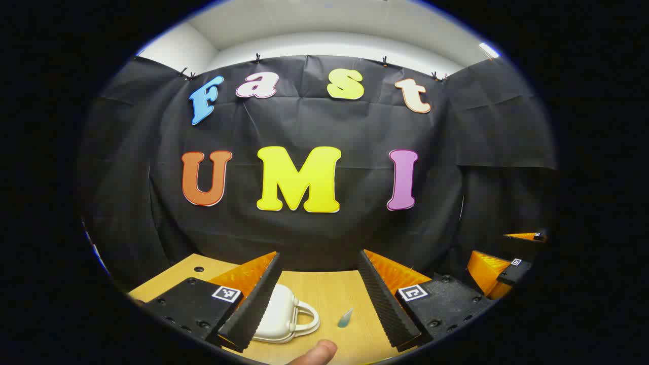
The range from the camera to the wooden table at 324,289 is 0.512 m.
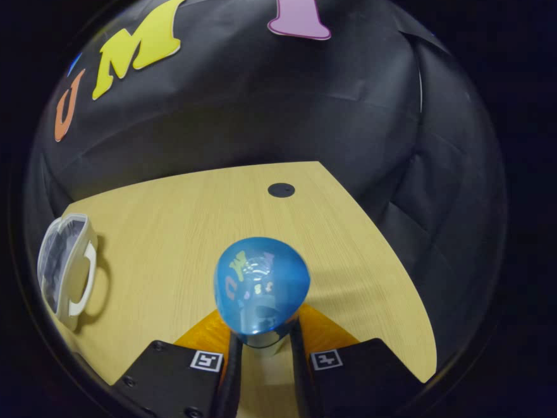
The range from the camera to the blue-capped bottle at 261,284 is 0.072 m.
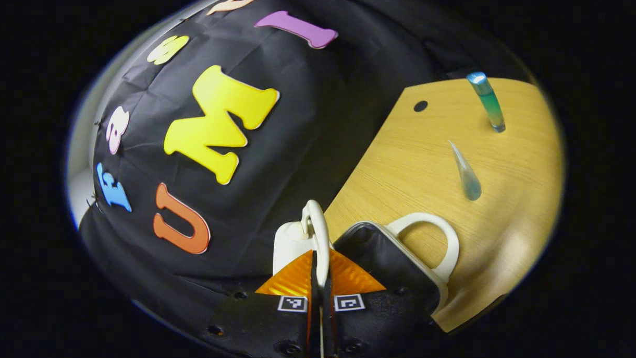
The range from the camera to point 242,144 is 0.439 m.
